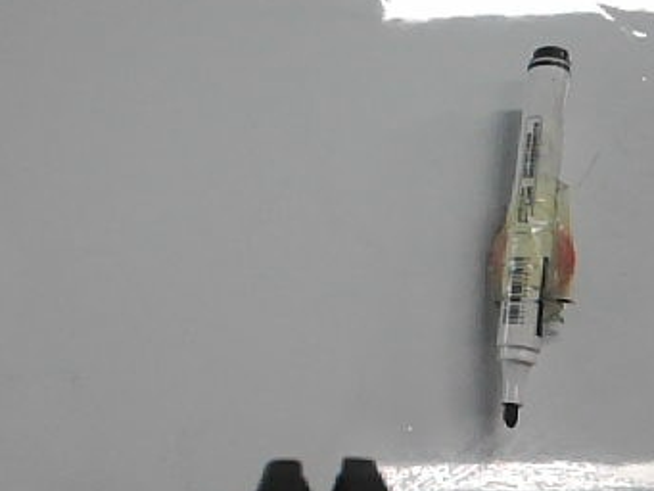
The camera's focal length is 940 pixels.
closest between point (624, 14) and point (543, 307) ... point (543, 307)
real distance point (93, 330) to point (543, 307) ... 16 cm
measured depth of point (231, 238) ... 34 cm
point (93, 330) depth estimate ... 33 cm
camera range to point (259, 8) ... 38 cm
point (386, 215) depth ... 35 cm
